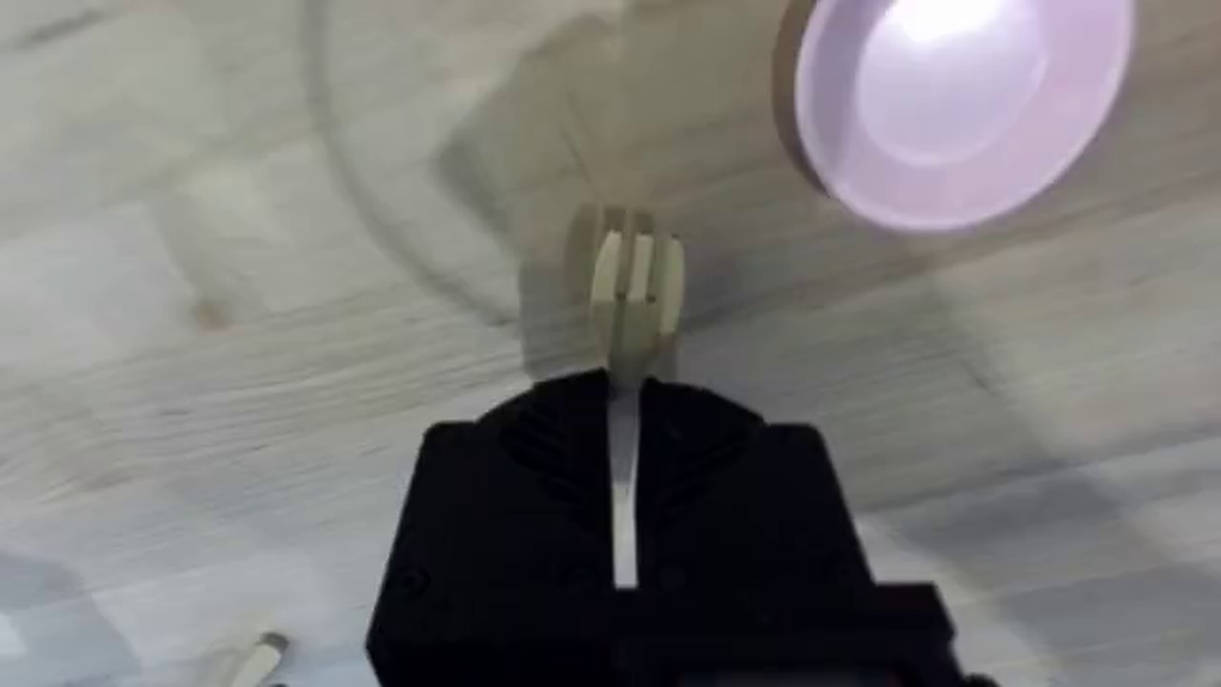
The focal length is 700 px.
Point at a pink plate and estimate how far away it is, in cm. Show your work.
Location: (958, 100)
Edge pixels: (794, 115), (1107, 115)
Size in pixels = 1107 - 794 = 313 px
Real size: about 7.9 cm
Distance = focal length * real size / size in pixels = 700 * 7.9 / 313 = 17.7 cm
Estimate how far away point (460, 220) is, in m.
0.204
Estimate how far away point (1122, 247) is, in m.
0.204
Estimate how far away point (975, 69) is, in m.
0.176
